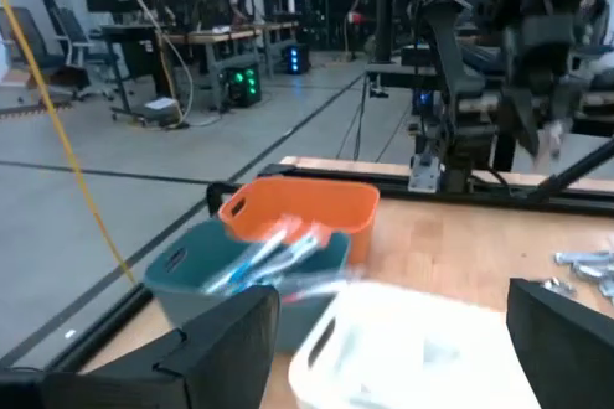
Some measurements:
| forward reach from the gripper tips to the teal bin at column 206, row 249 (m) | 0.365 |
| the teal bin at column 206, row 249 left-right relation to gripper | left |
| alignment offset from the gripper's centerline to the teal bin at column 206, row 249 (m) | left 0.197, then down 0.149 |
